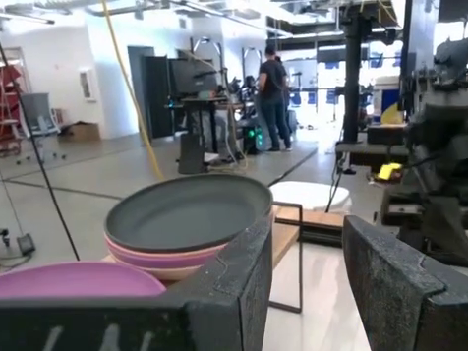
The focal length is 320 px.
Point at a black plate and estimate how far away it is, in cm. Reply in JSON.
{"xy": [189, 212], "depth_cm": 41.3}
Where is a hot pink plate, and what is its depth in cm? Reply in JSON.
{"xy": [77, 279], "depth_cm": 28.7}
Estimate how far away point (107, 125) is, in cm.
554.4
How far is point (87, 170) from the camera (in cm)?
415.8
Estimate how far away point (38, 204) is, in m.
3.089
